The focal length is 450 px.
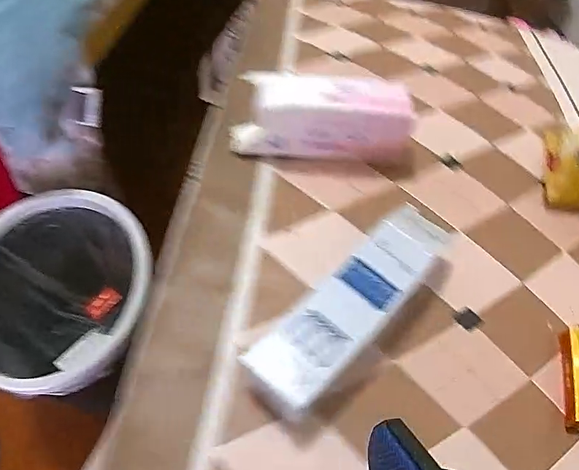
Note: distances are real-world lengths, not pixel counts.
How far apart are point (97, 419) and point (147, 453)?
1.646ft

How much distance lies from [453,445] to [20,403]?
68.3 cm

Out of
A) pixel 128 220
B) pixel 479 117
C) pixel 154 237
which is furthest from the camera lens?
pixel 154 237

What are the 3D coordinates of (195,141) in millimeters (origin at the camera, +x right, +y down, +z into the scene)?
(-200, -208, 957)

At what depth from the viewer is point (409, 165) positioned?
30.4 cm

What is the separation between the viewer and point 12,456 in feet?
1.79

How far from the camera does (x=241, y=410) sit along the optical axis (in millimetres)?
205

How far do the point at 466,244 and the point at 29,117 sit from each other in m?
0.43

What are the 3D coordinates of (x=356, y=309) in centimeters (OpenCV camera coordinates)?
(3.1, 3.3, 20.0)

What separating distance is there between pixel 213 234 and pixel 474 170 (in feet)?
0.63

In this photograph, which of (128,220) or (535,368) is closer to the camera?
(535,368)

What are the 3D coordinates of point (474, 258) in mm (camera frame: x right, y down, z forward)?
(116, 11, 262)

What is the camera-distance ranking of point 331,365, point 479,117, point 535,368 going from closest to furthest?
point 331,365
point 535,368
point 479,117

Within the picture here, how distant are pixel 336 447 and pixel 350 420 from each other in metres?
0.01

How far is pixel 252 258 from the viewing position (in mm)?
256

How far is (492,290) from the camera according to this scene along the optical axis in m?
0.25

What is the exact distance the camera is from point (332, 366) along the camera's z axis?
185mm

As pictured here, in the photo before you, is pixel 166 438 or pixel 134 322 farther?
pixel 134 322

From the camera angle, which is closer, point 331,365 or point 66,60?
point 331,365

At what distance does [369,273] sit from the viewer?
0.21m

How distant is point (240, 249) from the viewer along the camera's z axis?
0.26 metres

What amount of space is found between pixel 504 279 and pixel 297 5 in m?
0.35

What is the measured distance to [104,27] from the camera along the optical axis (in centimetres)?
51.6
